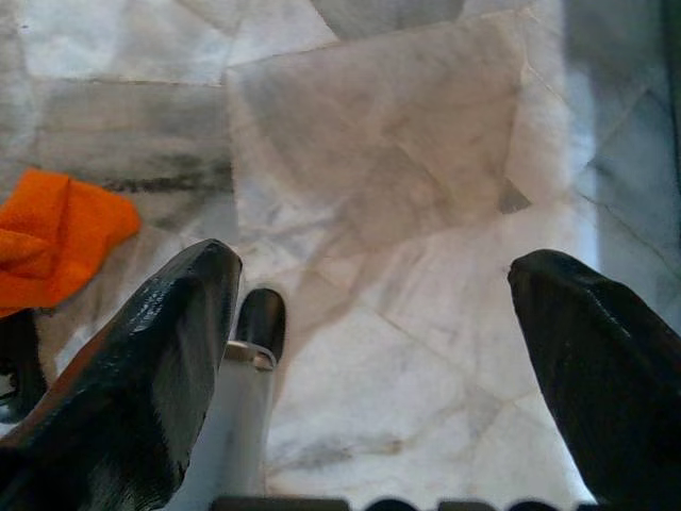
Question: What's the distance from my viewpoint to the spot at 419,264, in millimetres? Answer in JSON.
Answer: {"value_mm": 667}

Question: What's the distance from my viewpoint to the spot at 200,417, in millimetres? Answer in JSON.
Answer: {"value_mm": 79}

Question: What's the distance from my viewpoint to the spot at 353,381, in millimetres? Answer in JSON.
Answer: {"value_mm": 649}

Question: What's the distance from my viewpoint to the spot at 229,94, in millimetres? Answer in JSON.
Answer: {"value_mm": 641}

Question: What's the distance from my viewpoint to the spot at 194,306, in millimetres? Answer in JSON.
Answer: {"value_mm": 73}

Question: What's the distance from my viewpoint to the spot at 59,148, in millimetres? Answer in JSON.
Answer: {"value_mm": 617}

